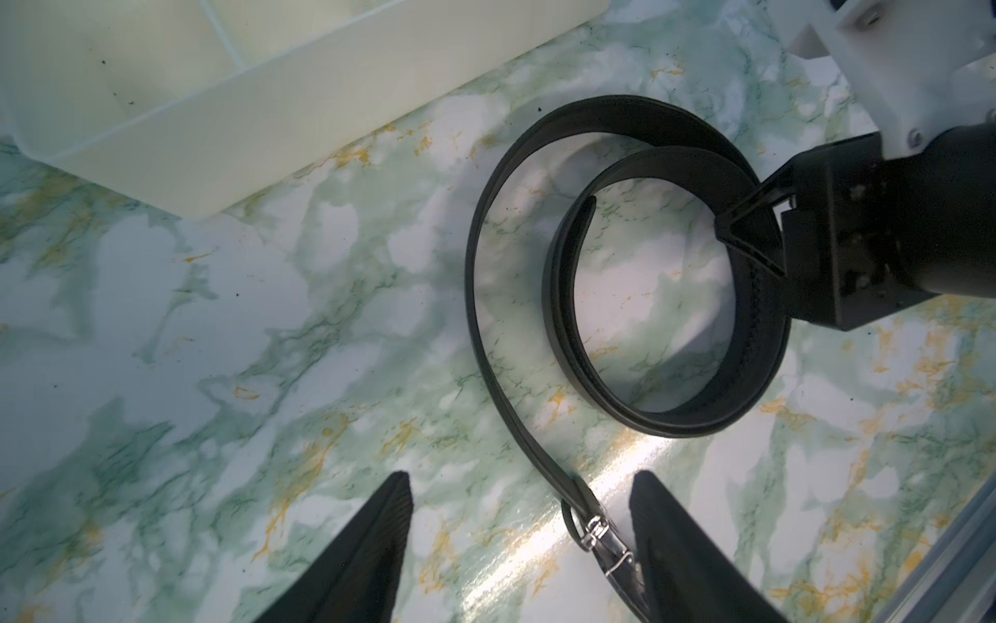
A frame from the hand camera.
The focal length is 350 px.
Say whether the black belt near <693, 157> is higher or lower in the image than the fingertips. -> higher
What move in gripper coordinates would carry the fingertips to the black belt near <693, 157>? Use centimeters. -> right: 11 / up: 6 / forward: 16
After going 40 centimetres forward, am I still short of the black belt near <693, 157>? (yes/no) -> no
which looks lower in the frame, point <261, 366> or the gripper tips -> the gripper tips
